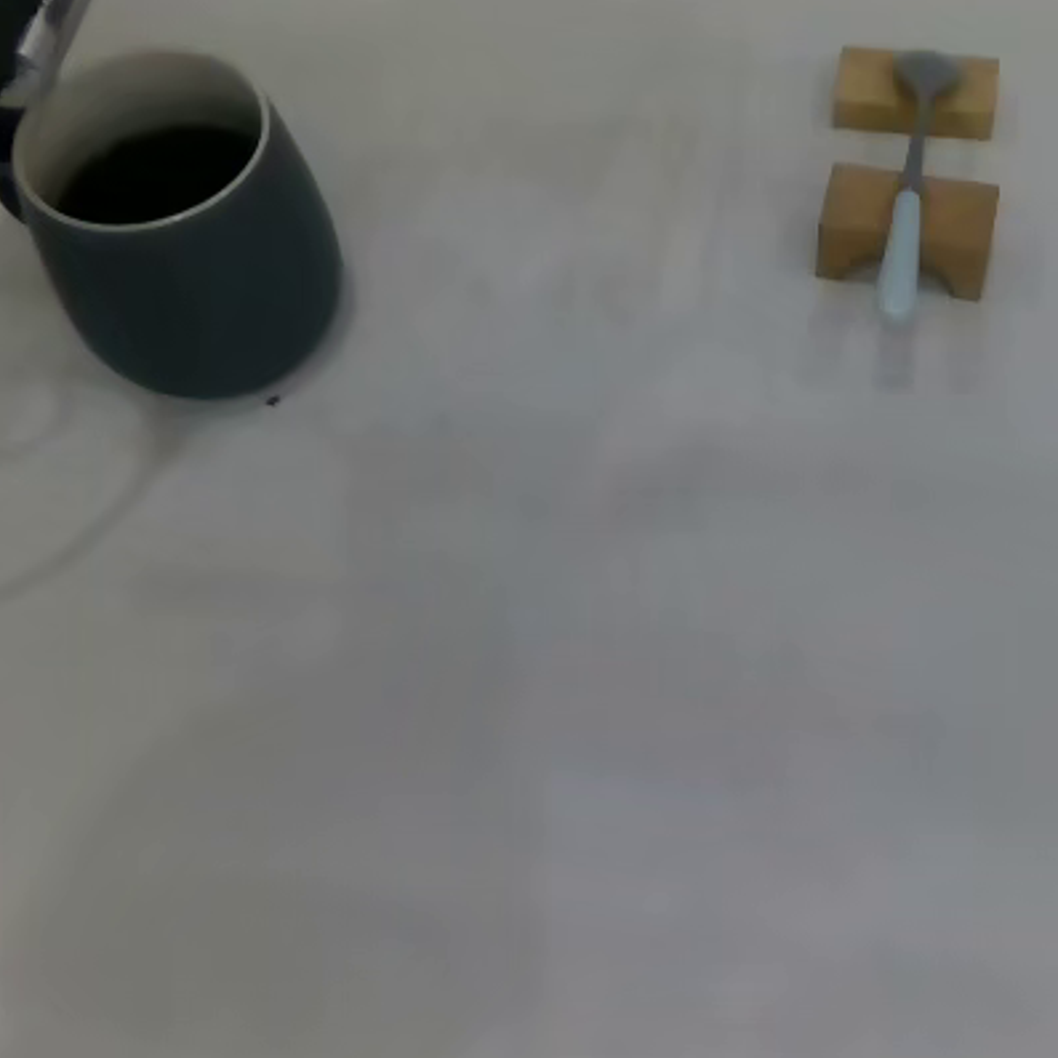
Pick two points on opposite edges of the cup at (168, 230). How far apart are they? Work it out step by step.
True span ≈ 8.6 cm
Edges: (57, 286), (305, 162)
Apparent span = √((305 − 57)² + (286 − 162)²) = 277 px
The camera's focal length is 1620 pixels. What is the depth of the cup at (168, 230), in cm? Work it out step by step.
Distance = focal length × true span ÷ apparent span = 1620 × 8.6 ÷ 277 = 50.3 cm
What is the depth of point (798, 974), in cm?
46.1
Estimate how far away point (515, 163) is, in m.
0.599
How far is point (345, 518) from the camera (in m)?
0.529
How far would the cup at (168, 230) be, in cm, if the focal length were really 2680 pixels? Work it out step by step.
Distance = focal length × true span ÷ apparent span = 2680 × 8.6 ÷ 277 = 83.2 cm
